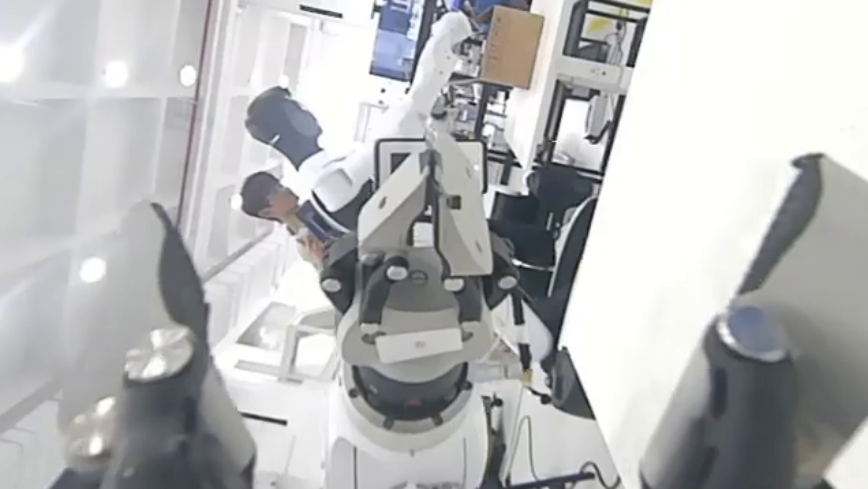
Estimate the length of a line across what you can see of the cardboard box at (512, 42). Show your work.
True size ≈ 22.5 cm
Endpoints: (503, 84), (520, 11)
Size in the image = √((520 - 503)² + (84 - 11)²) = 75 px
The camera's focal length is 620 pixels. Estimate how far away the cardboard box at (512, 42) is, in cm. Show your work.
Depth = focal length · true size / size in the image = 620 · 22.5 / 75 = 186.0 cm
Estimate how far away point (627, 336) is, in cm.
51.6
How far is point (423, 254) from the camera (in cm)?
29.3
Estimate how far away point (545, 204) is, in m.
2.998
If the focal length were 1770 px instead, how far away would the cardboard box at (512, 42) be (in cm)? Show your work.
Depth = focal length · true size / size in the image = 1770 · 22.5 / 75 = 531.0 cm
